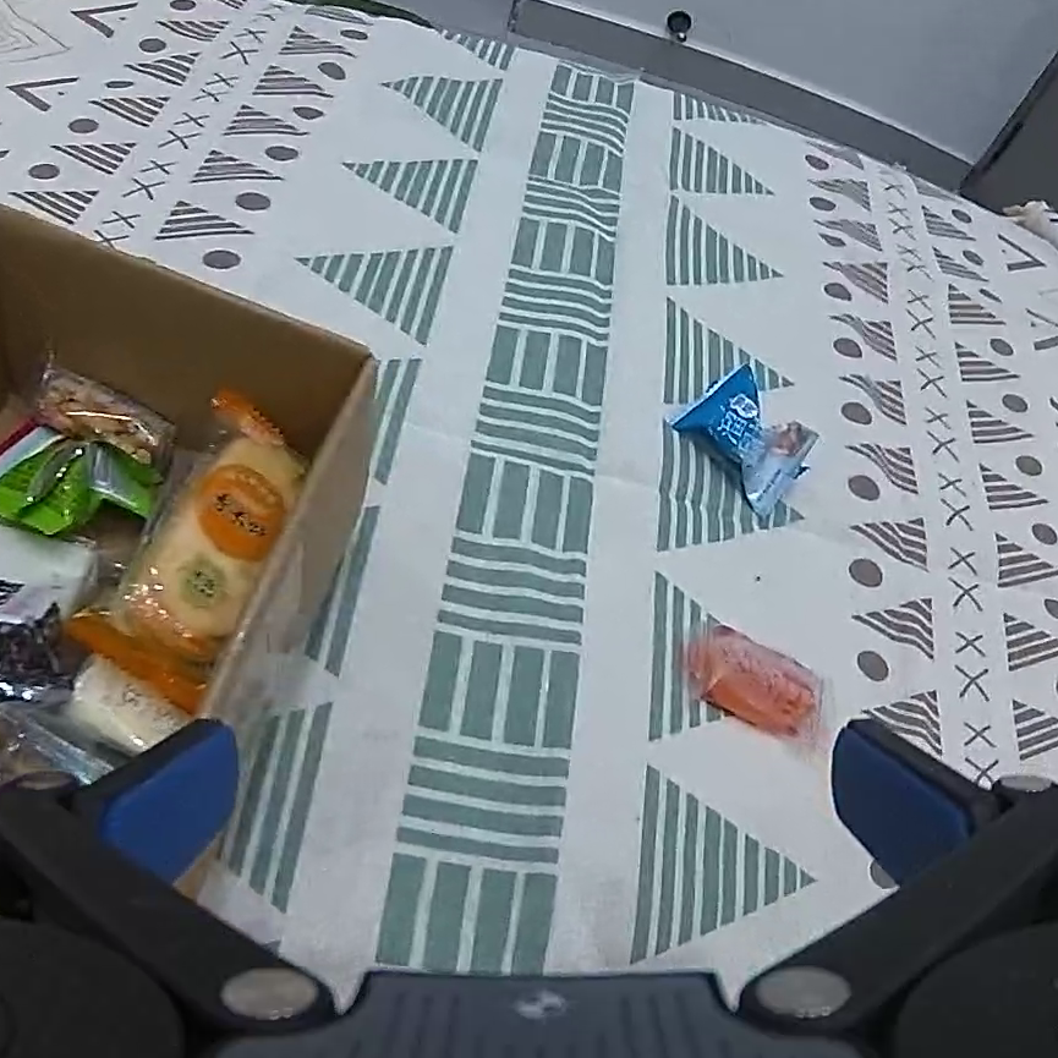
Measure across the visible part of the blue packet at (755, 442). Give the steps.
True size ≈ 5.5 cm
Edges: (707, 393), (793, 480)
Apparent size = √((793 - 707)² + (480 - 393)²) = 122 px
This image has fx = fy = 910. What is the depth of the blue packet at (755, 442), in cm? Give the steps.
Depth = focal length × true size / apparent size = 910 × 5.5 / 122 = 41.0 cm
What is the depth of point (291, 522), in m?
0.225
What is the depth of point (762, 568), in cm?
38.3
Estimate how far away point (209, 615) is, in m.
0.241
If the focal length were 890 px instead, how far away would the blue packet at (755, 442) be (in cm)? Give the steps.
Depth = focal length × true size / apparent size = 890 × 5.5 / 122 = 40.1 cm
